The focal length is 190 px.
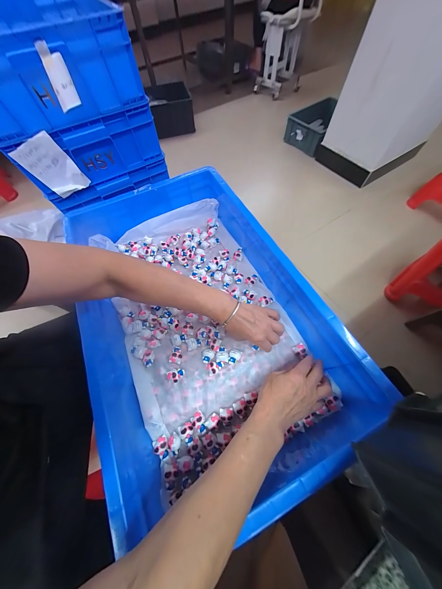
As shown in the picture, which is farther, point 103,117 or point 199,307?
point 103,117

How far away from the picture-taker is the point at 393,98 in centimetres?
102.1

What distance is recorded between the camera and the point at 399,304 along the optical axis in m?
0.918

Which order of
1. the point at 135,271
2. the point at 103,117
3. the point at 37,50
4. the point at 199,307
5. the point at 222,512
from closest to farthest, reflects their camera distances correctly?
the point at 222,512 < the point at 135,271 < the point at 199,307 < the point at 37,50 < the point at 103,117

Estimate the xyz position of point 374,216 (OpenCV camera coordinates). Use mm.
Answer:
(976, -493, 1200)

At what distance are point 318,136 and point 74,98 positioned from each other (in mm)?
1559

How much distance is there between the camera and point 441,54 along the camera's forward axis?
86.0cm

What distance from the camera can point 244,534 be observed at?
0.692ft

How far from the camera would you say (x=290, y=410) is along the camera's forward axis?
10.85 inches

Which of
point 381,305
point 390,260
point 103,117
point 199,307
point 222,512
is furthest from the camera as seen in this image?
point 390,260

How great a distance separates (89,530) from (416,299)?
4.122ft

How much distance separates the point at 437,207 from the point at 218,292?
1.578 meters

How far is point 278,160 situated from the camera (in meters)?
1.671

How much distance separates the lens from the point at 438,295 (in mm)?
773

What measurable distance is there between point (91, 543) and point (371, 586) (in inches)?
13.00

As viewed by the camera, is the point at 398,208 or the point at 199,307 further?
the point at 398,208

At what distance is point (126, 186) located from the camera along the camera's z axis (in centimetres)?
65.9

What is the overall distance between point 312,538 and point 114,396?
67.4cm

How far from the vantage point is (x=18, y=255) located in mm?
197

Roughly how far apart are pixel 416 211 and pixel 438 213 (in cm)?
10.1

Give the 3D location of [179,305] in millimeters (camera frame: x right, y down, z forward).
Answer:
(-72, 19, 327)

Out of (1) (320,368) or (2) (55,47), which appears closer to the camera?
(1) (320,368)

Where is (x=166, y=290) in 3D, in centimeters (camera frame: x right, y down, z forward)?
(-8.7, -0.7, 30.3)
